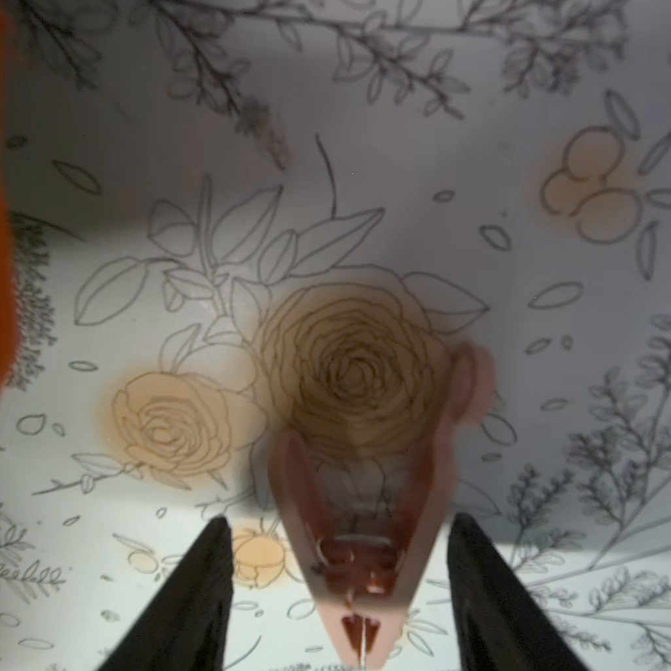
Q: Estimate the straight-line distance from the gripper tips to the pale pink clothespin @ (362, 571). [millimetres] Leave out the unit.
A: 12
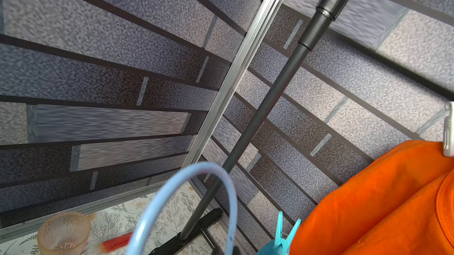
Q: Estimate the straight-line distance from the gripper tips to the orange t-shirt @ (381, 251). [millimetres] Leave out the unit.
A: 315
